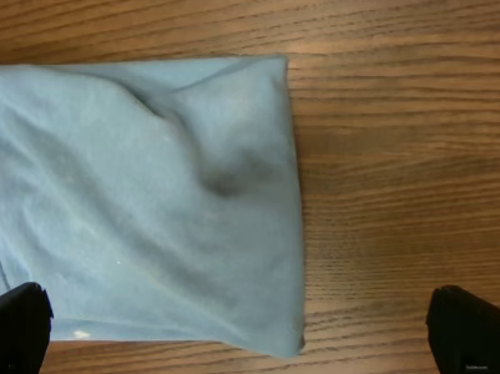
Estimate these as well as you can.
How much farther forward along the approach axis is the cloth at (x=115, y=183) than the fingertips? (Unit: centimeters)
Still 15.8 centimeters.
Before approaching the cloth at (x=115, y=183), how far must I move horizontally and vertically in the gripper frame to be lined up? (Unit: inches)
Move 3.2 inches to the left and 2.1 inches down.
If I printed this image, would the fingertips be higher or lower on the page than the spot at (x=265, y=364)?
The fingertips are higher in the image.
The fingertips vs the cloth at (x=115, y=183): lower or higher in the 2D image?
The fingertips are lower in the 2D image.
